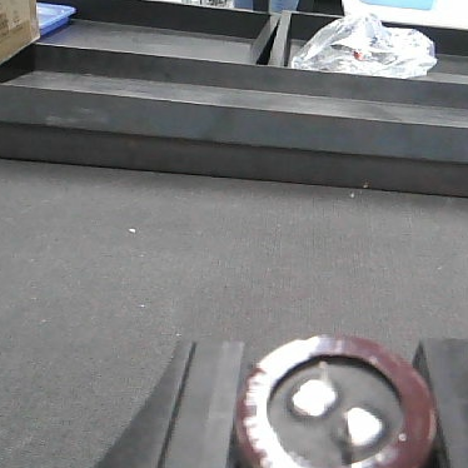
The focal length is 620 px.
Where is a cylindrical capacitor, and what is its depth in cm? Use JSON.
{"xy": [335, 422], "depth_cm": 8.8}
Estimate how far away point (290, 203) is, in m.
0.651
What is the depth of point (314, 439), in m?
0.086
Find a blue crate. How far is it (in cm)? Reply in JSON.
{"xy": [51, 15], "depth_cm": 117.7}
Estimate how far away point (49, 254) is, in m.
0.522
